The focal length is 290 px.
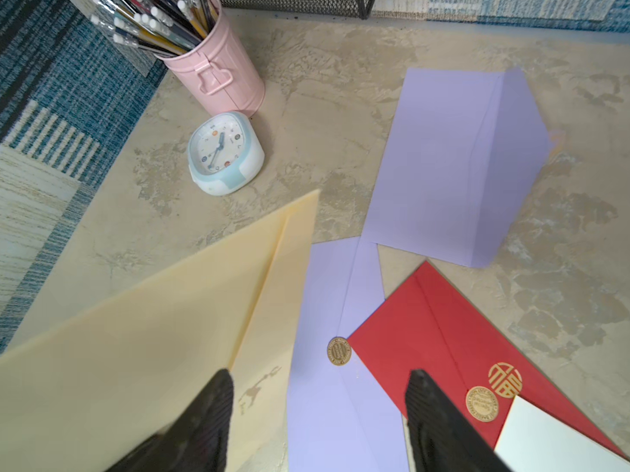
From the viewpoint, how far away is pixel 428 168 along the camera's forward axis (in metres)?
0.32

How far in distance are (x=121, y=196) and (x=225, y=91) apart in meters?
0.23

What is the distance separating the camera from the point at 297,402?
0.960 ft

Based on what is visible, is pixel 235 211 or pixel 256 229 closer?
pixel 256 229

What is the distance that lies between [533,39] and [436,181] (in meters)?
0.20

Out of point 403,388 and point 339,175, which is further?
point 339,175

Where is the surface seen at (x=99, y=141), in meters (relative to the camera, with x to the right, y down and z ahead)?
(-0.373, -0.154, 0.506)

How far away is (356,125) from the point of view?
1.201 ft

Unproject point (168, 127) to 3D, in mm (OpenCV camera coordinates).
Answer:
(-232, -161, 462)

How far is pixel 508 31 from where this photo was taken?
34.3 centimetres

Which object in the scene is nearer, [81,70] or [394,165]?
[394,165]

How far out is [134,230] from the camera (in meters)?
0.42

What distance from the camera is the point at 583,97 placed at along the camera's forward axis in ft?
0.98

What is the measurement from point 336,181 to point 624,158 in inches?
11.19

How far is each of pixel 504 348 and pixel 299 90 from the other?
37.7cm

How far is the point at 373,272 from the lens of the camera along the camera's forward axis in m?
0.31

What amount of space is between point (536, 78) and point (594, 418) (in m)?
0.31

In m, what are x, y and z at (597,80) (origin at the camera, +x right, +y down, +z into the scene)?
(0.301, -0.155, 0.300)

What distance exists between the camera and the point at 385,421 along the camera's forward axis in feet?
0.88

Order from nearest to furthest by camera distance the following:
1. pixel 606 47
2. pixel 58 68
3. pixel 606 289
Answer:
pixel 606 289
pixel 606 47
pixel 58 68

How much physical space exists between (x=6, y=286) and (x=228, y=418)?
571 millimetres

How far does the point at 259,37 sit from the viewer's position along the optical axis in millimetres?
465

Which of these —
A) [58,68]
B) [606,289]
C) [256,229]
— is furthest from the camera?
[58,68]
